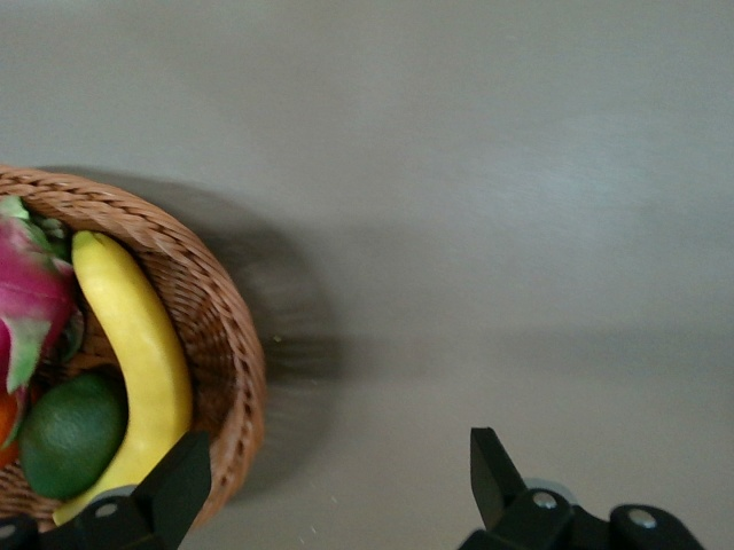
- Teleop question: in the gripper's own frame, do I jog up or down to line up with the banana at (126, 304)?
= up
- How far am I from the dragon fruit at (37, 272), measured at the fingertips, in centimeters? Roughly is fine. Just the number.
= 22
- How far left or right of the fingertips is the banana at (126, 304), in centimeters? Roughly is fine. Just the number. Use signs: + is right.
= -14
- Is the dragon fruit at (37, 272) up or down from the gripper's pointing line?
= up
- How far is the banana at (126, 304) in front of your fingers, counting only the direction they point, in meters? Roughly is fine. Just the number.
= 0.12
